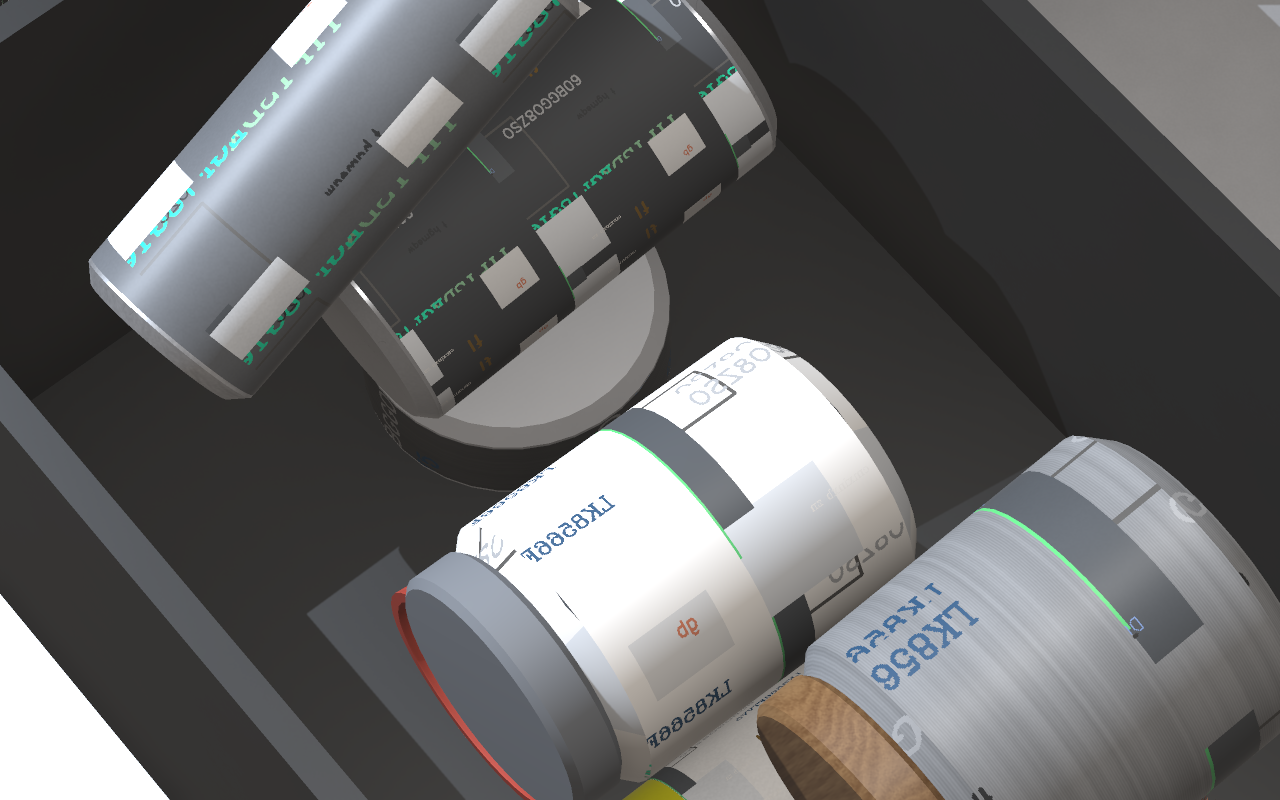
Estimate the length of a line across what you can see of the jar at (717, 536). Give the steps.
Real size ≈ 12.5 cm
Endpoints: (462, 719), (869, 428)
Apparent size = √((869 − 462)² + (719 − 428)²) = 500 px
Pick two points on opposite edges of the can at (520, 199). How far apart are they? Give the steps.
Real size ≈ 13.0 cm
Endpoints: (342, 343), (728, 33)
Apparent size = √((728 − 342)² + (343 − 33)²) = 495 px
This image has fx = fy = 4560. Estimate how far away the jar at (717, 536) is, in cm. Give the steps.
Depth = focal length × real size ÷ apparent size = 4560 × 12.5 ÷ 500 = 114.0 cm
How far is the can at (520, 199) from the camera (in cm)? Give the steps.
Depth = focal length × real size ÷ apparent size = 4560 × 13.0 ÷ 495 = 119.8 cm
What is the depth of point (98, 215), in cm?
120.7
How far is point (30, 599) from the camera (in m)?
1.194
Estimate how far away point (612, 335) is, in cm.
122.2
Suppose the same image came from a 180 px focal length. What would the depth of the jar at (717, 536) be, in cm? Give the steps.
Depth = focal length × real size ÷ apparent size = 180 × 12.5 ÷ 500 = 4.5 cm
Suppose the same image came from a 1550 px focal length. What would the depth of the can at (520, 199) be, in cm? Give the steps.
Depth = focal length × real size ÷ apparent size = 1550 × 13.0 ÷ 495 = 40.7 cm
